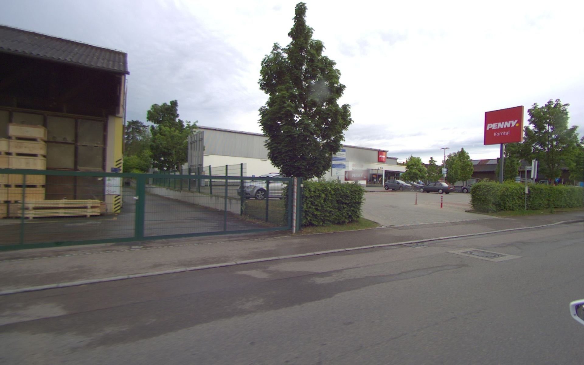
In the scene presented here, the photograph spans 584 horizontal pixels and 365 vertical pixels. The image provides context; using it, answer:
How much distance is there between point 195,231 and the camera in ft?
26.9

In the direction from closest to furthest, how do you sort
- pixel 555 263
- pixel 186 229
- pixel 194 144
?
pixel 555 263 < pixel 186 229 < pixel 194 144

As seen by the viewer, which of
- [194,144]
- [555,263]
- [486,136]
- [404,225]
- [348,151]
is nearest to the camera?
[555,263]

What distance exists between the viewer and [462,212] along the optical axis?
15.8 m

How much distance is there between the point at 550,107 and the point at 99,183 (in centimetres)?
2771

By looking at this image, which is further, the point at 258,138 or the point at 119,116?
the point at 258,138

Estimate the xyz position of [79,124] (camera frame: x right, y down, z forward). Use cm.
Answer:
(-945, -253, 1316)

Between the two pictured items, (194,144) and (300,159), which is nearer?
(300,159)

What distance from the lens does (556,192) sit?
2174 cm

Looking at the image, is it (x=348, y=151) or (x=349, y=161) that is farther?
(x=348, y=151)

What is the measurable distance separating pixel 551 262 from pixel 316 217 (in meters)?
6.53

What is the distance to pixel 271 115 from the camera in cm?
1257

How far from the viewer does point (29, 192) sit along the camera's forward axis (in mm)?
11798

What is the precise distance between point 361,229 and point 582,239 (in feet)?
22.1

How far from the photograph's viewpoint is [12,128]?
11446mm

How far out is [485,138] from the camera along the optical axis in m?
18.9

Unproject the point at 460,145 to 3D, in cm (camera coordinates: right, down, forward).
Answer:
(2590, -592, 4677)

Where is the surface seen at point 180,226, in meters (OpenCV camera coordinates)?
(-3.70, 1.30, 9.76)

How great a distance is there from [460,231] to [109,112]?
609 inches

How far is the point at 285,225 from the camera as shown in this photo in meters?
9.55

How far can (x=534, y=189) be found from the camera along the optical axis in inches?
779

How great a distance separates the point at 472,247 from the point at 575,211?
16.6m

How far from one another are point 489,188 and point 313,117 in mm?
11558
